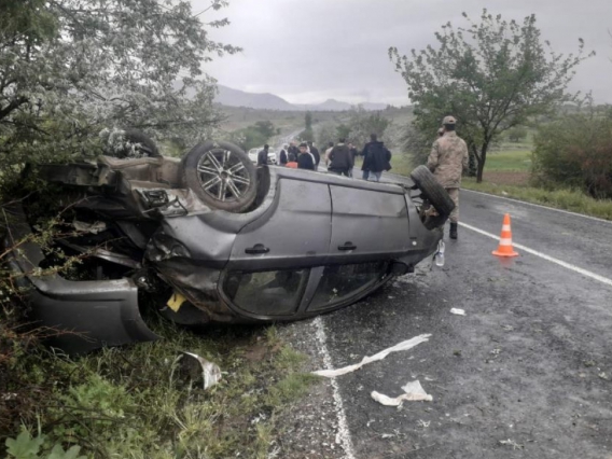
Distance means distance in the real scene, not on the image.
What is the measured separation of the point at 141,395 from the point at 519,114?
2022 cm

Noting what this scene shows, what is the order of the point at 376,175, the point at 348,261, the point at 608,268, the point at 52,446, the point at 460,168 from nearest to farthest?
the point at 52,446, the point at 348,261, the point at 608,268, the point at 460,168, the point at 376,175

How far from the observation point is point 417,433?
9.86 ft

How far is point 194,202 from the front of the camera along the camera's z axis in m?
3.95

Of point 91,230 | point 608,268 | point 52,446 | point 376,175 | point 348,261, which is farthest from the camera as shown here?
point 376,175

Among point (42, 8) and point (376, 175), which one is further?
point (376, 175)

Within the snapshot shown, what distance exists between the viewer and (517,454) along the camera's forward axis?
9.10 feet

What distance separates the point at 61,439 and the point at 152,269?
139 cm

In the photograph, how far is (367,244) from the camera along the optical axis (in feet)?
15.7

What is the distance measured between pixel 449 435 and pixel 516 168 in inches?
1494

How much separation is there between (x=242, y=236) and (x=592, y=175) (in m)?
18.2

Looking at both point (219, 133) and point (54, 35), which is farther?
point (219, 133)

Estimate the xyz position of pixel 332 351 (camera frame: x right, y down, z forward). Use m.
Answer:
(0.21, 0.95, 4.11)

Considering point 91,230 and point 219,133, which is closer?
point 91,230

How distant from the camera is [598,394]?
3316 mm

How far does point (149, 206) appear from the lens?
12.1ft

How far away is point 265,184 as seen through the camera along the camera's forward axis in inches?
173

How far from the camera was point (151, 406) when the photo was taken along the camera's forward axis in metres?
3.48

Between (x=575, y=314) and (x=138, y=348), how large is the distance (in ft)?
12.5

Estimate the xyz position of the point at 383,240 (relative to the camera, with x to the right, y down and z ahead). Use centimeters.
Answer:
(72, 11, 492)

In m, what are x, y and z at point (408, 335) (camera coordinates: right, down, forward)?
(0.86, 0.89, 4.39)

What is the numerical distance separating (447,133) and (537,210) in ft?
16.2

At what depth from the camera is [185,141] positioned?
8061 mm
